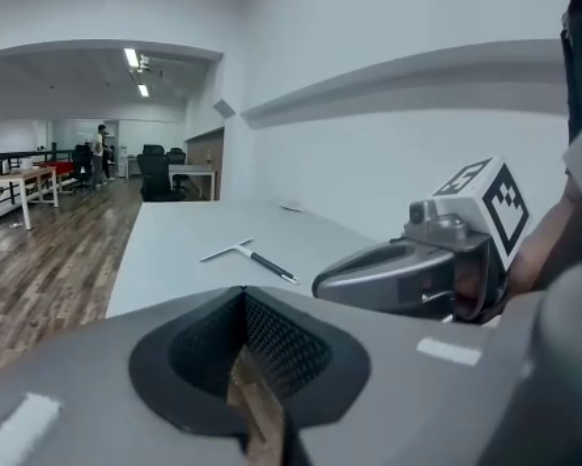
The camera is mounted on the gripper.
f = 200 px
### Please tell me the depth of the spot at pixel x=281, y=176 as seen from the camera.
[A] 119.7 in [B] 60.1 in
B

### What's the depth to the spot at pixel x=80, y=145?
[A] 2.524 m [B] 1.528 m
A

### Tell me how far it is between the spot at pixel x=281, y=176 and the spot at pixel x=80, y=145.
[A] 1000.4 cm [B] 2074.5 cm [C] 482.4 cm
C

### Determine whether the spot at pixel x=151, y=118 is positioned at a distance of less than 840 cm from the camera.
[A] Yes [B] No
A

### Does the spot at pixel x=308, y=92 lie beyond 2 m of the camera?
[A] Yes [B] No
B

